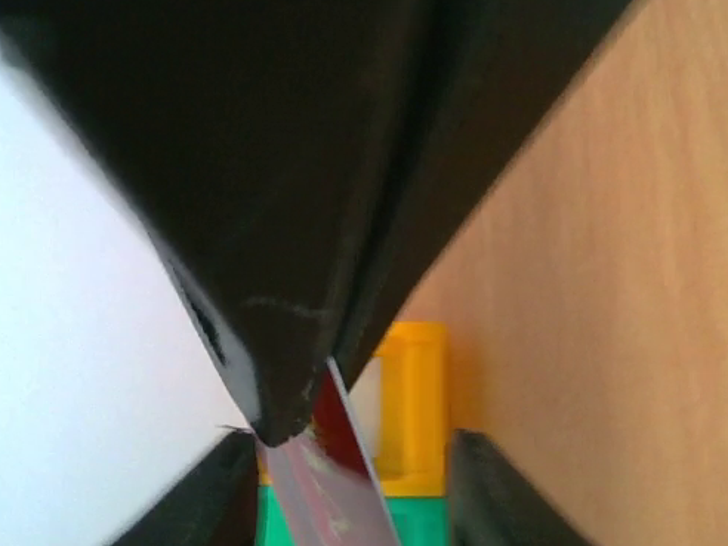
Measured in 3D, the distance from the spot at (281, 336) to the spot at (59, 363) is 54.6 centimetres.
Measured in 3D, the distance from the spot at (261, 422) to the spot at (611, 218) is 33.3 centimetres.
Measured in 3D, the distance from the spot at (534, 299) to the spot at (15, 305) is 44.1 centimetres.
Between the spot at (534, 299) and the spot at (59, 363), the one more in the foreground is the spot at (534, 299).
